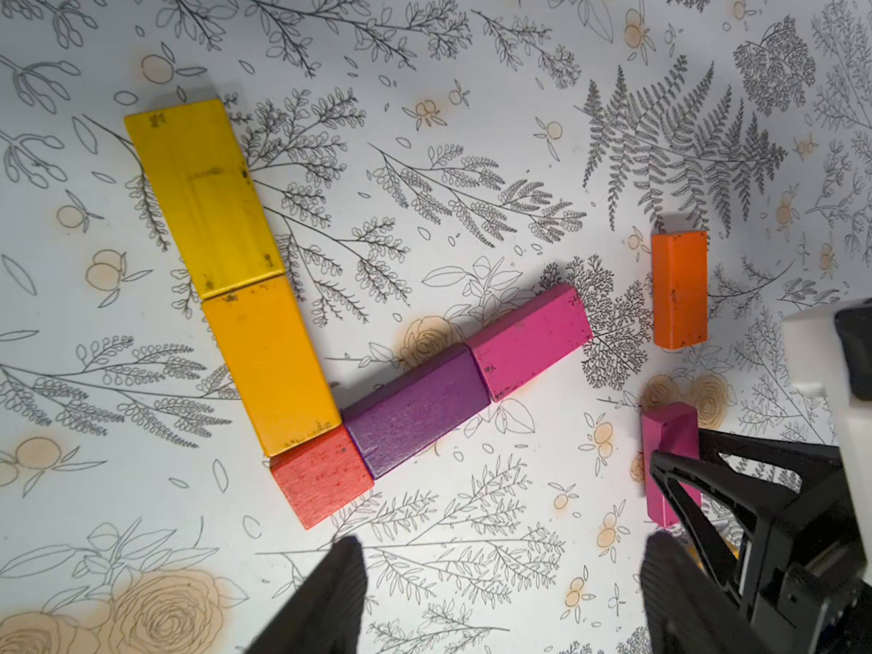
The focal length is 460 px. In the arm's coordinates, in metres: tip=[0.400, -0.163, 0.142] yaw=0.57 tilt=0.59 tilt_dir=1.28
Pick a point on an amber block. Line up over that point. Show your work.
Amber block: at (270, 365)
Going straight down, the gripper lands at: (381, 402)
Gap right in the image ≈ -0.041 m
Gap up in the image ≈ 0.019 m
Image right, in the arm's axes = (cos(yaw), sin(yaw)) = (cos(0.57), sin(0.57)) = (0.842, 0.540)
Image up, in the arm's axes = (-sin(yaw), cos(yaw)) = (-0.540, 0.842)
Move = gap right · image right + gap up · image up = -0.041 · (0.842, 0.540) + 0.019 · (-0.540, 0.842) = (-0.045, -0.006) m
Goal = tip + move = (0.400, -0.163) + (-0.045, -0.006) = (0.355, -0.169) m
Distance to move = √((-0.045)² + (-0.006)²) = 0.045 m
Lined up already (within 0.02 m)? 0.045 ≥ 0.02, so no
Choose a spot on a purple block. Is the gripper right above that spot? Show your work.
Purple block: at (414, 410)
Going straight down, the gripper lands at: (381, 402)
Gap right in the image ≈ 0.013 m
Gap up in the image ≈ -0.005 m
Image right, in the arm's axes = (cos(yaw), sin(yaw)) = (cos(0.57), sin(0.57)) = (0.842, 0.540)
Image up, in the arm's axes = (-sin(yaw), cos(yaw)) = (-0.540, 0.842)
Move = gap right · image right + gap up · image up = 0.013 · (0.842, 0.540) + (-0.005) · (-0.540, 0.842) = (0.014, 0.003) m
Goal = tip + move = (0.400, -0.163) + (0.014, 0.003) = (0.414, -0.160) m
Distance to move = √(0.014² + 0.003²) = 0.014 m
Lined up (within 0.02 m)? 0.014 < 0.02, so yes
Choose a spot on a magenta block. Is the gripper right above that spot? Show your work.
Magenta block: at (528, 341)
Going straight down, the gripper lands at: (381, 402)
Gap right in the image ≈ 0.069 m
Gap up in the image ≈ 0.019 m
Image right, in the arm's axes = (cos(yaw), sin(yaw)) = (cos(0.57), sin(0.57)) = (0.842, 0.540)
Image up, in the arm's axes = (-sin(yaw), cos(yaw)) = (-0.540, 0.842)
Move = gap right · image right + gap up · image up = 0.069 · (0.842, 0.540) + 0.019 · (-0.540, 0.842) = (0.048, 0.053) m
Goal = tip + move = (0.400, -0.163) + (0.048, 0.053) = (0.448, -0.110) m
Distance to move = √(0.048² + 0.053²) = 0.072 m
Lined up (within 0.02 m)? 0.072 ≥ 0.02, so no
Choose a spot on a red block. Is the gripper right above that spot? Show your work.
Red block: at (321, 475)
Going straight down, the gripper lands at: (381, 402)
Gap right in the image ≈ -0.024 m
Gap up in the image ≈ -0.025 m
Image right, in the arm's axes = (cos(yaw), sin(yaw)) = (cos(0.57), sin(0.57)) = (0.842, 0.540)
Image up, in the arm's axes = (-sin(yaw), cos(yaw)) = (-0.540, 0.842)
Move = gap right · image right + gap up · image up = -0.024 · (0.842, 0.540) + (-0.025) · (-0.540, 0.842) = (-0.007, -0.034) m
Goal = tip + move = (0.400, -0.163) + (-0.007, -0.034) = (0.393, -0.197) m
Distance to move = √((-0.007)² + (-0.034)²) = 0.035 m
Lined up (within 0.02 m)? 0.035 ≥ 0.02, so no
